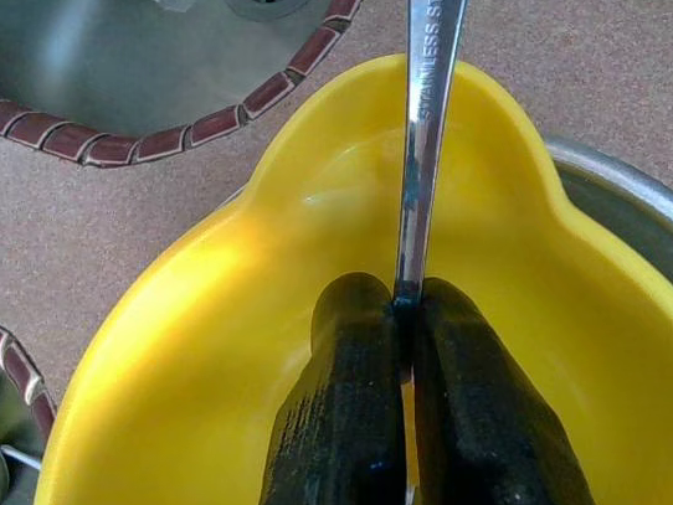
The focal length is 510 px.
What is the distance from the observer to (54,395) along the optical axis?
16.1 cm

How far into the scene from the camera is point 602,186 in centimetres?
11.9

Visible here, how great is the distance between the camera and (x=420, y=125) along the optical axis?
0.089 metres

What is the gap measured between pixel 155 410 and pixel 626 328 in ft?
0.288

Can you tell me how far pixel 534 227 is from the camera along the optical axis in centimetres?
8.3

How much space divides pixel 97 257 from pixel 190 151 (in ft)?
0.151

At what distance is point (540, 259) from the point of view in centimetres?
8.4

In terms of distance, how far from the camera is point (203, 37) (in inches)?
14.93

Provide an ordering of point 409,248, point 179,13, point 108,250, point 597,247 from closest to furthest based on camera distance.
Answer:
point 597,247 < point 409,248 < point 108,250 < point 179,13

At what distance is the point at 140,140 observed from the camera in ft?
0.577

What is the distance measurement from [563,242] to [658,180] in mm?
62

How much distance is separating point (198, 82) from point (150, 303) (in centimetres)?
31.7

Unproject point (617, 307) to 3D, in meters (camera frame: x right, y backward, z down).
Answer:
(0.044, -0.075, 0.008)

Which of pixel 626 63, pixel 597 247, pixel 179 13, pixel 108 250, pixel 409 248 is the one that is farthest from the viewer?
pixel 179 13

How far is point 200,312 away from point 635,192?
0.339 feet

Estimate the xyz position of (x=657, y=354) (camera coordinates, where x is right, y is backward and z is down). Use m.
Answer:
(0.049, -0.073, 0.015)

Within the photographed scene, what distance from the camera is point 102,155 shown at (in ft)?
0.575

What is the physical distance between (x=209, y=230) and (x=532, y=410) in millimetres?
62

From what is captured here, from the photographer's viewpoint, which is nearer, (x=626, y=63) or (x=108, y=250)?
(x=626, y=63)

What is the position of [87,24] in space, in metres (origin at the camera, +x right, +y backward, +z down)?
(-0.195, -0.403, -0.179)

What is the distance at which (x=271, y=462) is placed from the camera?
0.205 feet

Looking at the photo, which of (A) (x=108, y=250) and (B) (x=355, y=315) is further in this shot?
(A) (x=108, y=250)

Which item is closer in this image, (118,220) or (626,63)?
(626,63)
